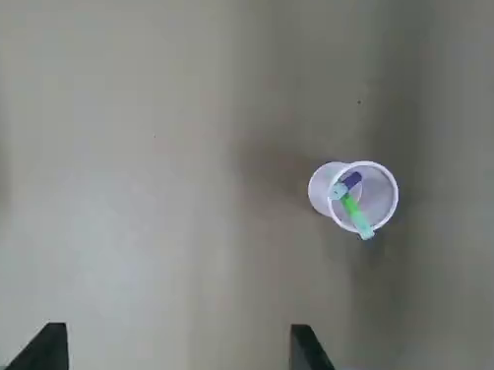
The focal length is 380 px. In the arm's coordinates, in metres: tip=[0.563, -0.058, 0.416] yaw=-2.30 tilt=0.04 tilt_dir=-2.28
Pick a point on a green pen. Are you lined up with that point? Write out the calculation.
Green pen: at (356, 215)
Spot straight below the gripper: (190, 205)
Gap right in the image ≈ 0.209 m
Gap up in the image ≈ -0.003 m
Image right, in the arm's axes = (cos(yaw), sin(yaw)) = (cos(-2.30), sin(-2.30)) = (-0.666, -0.746)
Image up, in the arm's axes = (-sin(yaw), cos(yaw)) = (0.746, -0.666)
Move = gap right × image right + gap up × image up = 0.209 × (-0.666, -0.746) + (-0.003) × (0.746, -0.666) = (-0.141, -0.154) m
Target = tip + move = (0.563, -0.058) + (-0.141, -0.154) = (0.422, -0.212) m
Distance to move = √((-0.141)² + (-0.154)²) = 0.209 m
Lined up (within 0.02 m)? 0.209 ≥ 0.02, so no
